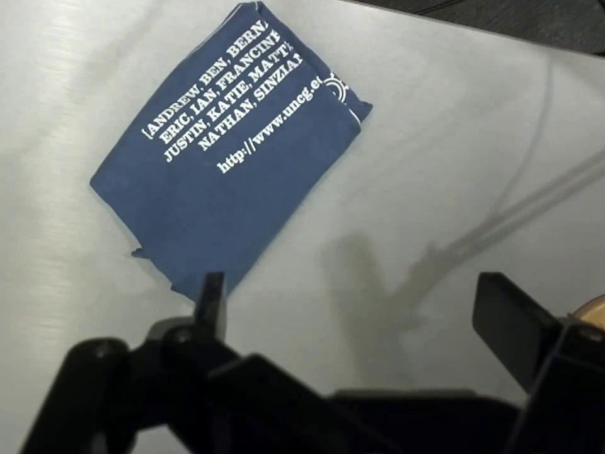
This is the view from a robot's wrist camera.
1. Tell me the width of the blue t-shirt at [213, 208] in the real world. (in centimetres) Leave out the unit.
18.4
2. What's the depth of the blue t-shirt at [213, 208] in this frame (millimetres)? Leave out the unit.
473
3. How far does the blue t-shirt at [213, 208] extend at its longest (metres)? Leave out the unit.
0.273
